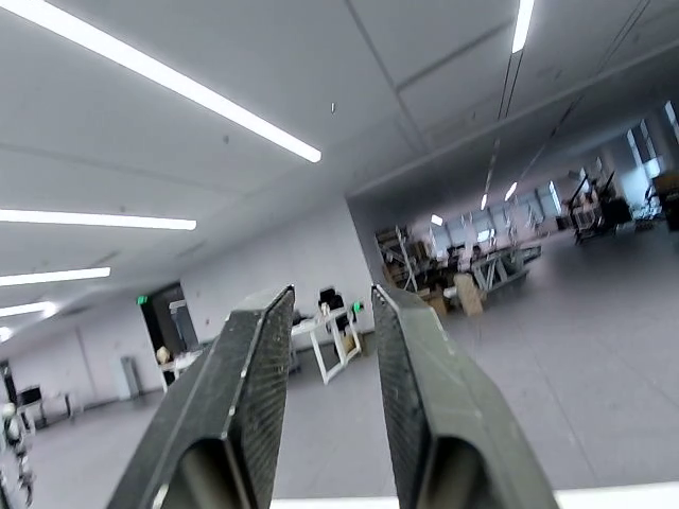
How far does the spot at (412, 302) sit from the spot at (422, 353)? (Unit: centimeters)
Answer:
~1.8 centimeters
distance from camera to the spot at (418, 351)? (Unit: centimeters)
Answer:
~6.4 centimeters
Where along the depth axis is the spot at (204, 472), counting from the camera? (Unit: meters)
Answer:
~0.063 meters
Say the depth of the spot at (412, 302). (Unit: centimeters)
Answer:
~8.0 centimeters
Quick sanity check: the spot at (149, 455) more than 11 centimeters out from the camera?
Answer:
No
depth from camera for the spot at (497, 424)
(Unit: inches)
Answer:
~2.4 inches
